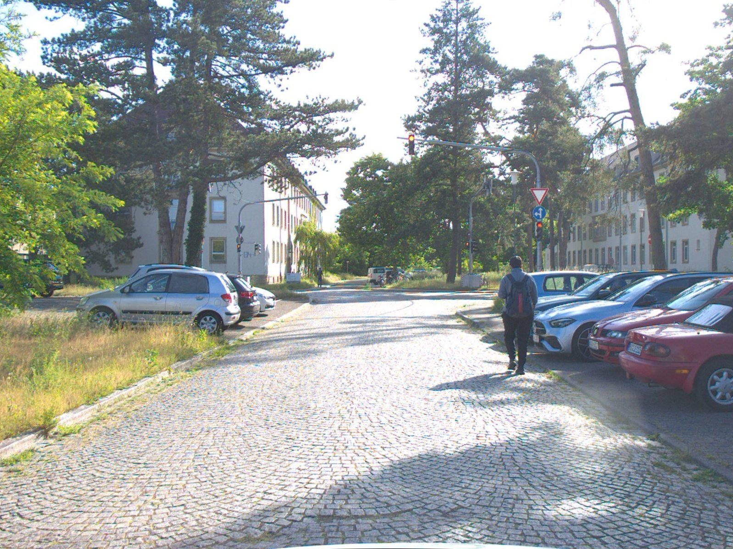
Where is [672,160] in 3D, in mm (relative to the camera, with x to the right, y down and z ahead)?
(8593, -3050, 20505)

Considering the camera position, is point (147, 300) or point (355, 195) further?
point (355, 195)

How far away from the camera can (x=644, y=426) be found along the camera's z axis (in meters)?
7.65

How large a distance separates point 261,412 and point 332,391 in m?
1.40

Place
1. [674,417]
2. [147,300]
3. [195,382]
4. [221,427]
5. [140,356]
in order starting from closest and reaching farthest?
[221,427] → [674,417] → [195,382] → [140,356] → [147,300]

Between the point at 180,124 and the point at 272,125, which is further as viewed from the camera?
the point at 272,125

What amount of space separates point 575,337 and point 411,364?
10.0 feet

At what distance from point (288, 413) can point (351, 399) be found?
1.03 m

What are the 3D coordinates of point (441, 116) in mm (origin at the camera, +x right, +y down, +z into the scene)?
(6320, -12743, 62292)

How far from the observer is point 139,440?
6.99 meters

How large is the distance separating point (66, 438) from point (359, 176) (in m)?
70.6

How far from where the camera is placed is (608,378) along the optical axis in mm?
10801

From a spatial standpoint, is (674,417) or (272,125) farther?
(272,125)

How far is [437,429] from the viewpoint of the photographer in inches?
280

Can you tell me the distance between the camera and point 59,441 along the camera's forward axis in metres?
7.25

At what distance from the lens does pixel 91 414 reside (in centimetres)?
845

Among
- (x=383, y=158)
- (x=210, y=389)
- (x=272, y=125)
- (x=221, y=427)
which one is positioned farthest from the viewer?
(x=383, y=158)

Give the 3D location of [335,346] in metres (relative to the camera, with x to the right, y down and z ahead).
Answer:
(-0.63, 1.38, 14.96)

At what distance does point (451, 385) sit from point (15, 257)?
33.9ft

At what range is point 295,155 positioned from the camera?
3519cm

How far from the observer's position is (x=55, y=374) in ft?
30.1

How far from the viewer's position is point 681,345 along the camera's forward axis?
27.2ft

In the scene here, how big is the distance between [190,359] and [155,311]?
4.75m
